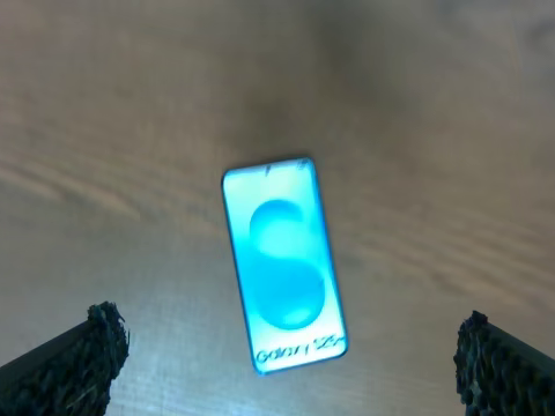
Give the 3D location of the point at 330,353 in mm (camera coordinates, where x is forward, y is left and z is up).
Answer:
(292, -41, -113)

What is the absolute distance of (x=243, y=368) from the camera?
0.289 meters

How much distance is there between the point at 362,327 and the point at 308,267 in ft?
0.223

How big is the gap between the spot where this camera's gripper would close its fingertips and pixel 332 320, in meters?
0.208

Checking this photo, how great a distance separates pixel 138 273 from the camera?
287 millimetres

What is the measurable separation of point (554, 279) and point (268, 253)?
25.4cm

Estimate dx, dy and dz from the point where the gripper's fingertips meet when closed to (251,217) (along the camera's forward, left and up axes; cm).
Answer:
(19.6, 2.2, 2.6)

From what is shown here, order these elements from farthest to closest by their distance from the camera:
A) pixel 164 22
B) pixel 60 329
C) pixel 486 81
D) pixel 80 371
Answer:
1. pixel 486 81
2. pixel 164 22
3. pixel 60 329
4. pixel 80 371

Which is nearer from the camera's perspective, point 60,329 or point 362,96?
point 60,329

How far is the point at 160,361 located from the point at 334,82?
0.857 feet

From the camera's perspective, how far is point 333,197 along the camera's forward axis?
307 mm

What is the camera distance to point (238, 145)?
303 millimetres

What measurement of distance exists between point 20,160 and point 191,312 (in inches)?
6.78

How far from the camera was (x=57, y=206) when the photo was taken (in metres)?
0.286

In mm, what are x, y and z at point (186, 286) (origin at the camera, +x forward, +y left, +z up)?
(290, 69, -60)

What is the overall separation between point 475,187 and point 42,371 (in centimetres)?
33.2

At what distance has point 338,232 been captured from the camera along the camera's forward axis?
0.305 meters

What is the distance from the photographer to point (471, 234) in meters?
0.315

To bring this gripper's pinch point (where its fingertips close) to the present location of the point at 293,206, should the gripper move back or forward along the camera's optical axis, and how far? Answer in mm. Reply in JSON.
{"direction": "forward", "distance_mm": 199}

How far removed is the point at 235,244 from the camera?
0.289 meters

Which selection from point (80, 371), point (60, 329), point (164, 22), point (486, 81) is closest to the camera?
point (80, 371)

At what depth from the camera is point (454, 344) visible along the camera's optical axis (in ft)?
1.004

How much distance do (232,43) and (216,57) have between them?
0.059 ft

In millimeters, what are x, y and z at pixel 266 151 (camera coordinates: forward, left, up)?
(304, 9, 45)

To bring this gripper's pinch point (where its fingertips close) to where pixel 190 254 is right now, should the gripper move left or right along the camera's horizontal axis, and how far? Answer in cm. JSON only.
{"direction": "left", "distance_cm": 7.0}

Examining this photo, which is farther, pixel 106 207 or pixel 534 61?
pixel 534 61
